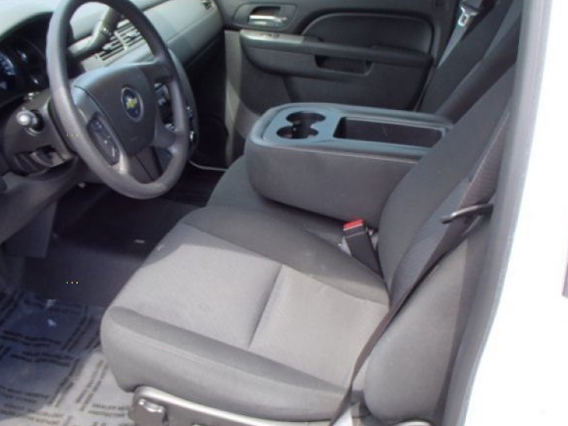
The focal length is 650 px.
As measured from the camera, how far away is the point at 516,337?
0.66 meters

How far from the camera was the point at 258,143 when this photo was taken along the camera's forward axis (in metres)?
1.59

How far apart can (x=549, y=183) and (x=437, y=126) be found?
1.07 metres

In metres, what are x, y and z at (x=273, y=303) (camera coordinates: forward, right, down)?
(1.22, -0.02, 0.17)

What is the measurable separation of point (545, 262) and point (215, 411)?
0.62 metres

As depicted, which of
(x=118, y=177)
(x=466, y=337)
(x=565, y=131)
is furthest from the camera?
(x=118, y=177)

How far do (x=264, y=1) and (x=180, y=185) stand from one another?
2.46ft

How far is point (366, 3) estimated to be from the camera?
231 cm

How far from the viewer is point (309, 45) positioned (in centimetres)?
237

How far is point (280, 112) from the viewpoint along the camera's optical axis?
1786 mm

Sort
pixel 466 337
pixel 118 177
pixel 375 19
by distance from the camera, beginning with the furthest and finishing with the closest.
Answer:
pixel 375 19
pixel 118 177
pixel 466 337

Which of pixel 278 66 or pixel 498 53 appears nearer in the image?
pixel 498 53

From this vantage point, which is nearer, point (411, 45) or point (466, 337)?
point (466, 337)

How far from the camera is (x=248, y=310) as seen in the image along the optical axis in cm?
119

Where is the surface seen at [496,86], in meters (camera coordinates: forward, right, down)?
(1.10, 0.35, -0.21)

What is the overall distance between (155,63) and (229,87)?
3.41ft

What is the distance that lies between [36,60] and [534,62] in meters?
1.17

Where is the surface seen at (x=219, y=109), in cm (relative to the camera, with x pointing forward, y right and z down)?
(255, -25, -40)

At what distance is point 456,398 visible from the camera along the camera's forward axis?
80 cm

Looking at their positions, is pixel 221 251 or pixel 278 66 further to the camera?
pixel 278 66

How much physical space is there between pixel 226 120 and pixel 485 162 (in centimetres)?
182

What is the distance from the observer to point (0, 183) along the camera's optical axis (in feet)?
4.12

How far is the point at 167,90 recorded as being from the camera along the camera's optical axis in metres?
1.60
